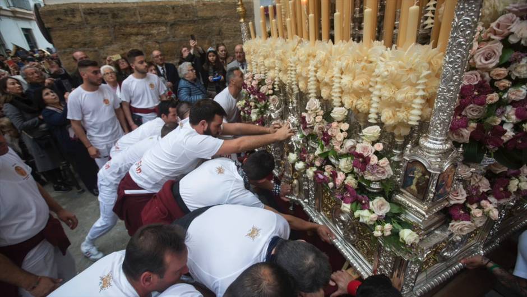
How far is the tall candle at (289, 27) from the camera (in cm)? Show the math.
Edges: (288, 17), (290, 38)
Real size ≈ 19.4 cm
Size in the image = √((290 − 288)² + (38 − 17)²) = 21 px
Focal length ≈ 260 px
Depth = focal length × real size ÷ size in the image = 260 × 19.4 ÷ 21 = 240.2 cm
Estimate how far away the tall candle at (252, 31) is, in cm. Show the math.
Edges: (250, 21), (253, 38)
Real size ≈ 23.7 cm
Size in the image = √((253 − 250)² + (38 − 21)²) = 17 px
Depth = focal length × real size ÷ size in the image = 260 × 23.7 ÷ 17 = 362.5 cm
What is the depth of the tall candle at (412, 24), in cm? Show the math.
Edges: (415, 2), (409, 45)
Real size ≈ 19.7 cm
Size in the image = √((415 − 409)² + (45 − 2)²) = 43 px
Depth = focal length × real size ÷ size in the image = 260 × 19.7 ÷ 43 = 119.1 cm
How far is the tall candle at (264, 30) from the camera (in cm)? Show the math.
Edges: (263, 18), (264, 39)
Real size ≈ 24.2 cm
Size in the image = √((264 − 263)² + (39 − 18)²) = 21 px
Depth = focal length × real size ÷ size in the image = 260 × 24.2 ÷ 21 = 299.6 cm
